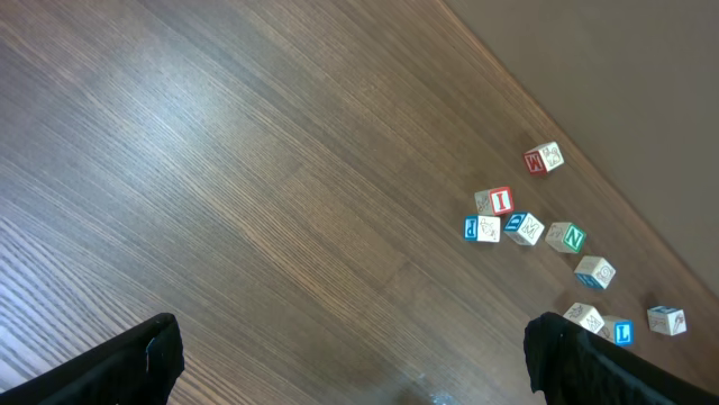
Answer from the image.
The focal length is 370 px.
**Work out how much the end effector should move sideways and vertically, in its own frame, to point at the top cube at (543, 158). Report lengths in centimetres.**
The sideways and vertical offset from the gripper's axis to the top cube at (543, 158) is 23.0 cm right and 7.8 cm down.

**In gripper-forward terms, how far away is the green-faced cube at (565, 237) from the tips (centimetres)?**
32.4 cm or so.

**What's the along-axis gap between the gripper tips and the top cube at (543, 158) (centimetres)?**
Approx. 36.8 cm.

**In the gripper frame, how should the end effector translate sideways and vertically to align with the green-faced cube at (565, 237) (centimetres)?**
It's 25.9 cm right and 16.9 cm down in the gripper's frame.

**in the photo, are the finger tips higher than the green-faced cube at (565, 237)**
No.

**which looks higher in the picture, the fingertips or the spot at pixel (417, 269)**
The spot at pixel (417, 269) is higher in the picture.

